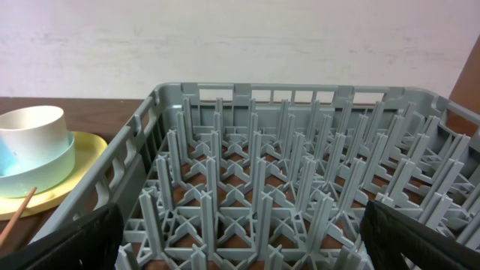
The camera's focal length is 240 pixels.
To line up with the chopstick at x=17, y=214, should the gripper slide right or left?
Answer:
left
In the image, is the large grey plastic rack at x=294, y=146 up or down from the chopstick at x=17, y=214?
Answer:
up
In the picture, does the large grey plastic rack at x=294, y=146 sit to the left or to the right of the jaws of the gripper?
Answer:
right
